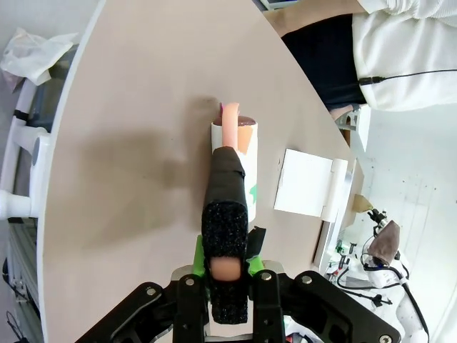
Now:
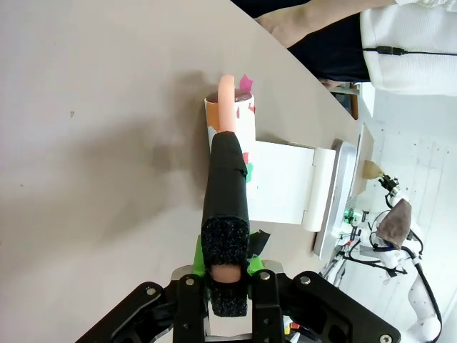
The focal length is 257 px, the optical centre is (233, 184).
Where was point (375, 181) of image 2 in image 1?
[363, 214]
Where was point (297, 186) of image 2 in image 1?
[318, 188]
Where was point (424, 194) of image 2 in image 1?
[411, 229]
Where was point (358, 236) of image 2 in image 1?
[346, 264]
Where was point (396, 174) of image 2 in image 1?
[385, 208]
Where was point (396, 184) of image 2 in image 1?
[384, 216]
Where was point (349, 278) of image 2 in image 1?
hidden
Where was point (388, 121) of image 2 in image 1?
[378, 158]
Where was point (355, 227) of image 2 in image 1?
[343, 256]
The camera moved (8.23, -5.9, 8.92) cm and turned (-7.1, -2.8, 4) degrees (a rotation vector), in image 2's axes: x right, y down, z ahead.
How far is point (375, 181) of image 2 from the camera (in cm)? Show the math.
Same point in image 1: (363, 214)
Lens distortion: too large to triangulate
Depth by eye ≈ 336.9 cm
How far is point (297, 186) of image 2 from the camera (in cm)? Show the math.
Same point in image 1: (318, 188)
Lens distortion: small
Corrected for the turn = (318, 188) rotated by (7.1, 2.8, -4) degrees = (332, 149)
Disparity in y = 149 - 186 = -37 px
Pixels from centre = 149 - 184 = -35 px
Depth = (focal length · move down - pixels from centre · move ahead) / disparity = (257 · (-5.9) - (-35) · 8.92) / (-37) = (-1516.3 - (-312.2)) / (-37) = -1204.1 / (-37) = 32.5 cm
